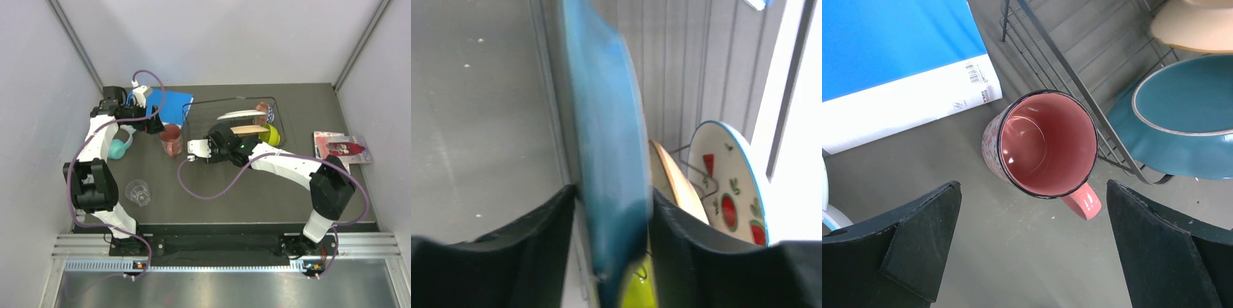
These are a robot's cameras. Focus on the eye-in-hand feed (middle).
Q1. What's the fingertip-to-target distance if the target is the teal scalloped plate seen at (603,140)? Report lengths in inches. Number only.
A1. 1.7

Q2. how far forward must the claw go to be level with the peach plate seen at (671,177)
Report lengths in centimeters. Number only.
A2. 2.0

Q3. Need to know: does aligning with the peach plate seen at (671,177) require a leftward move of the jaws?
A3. no

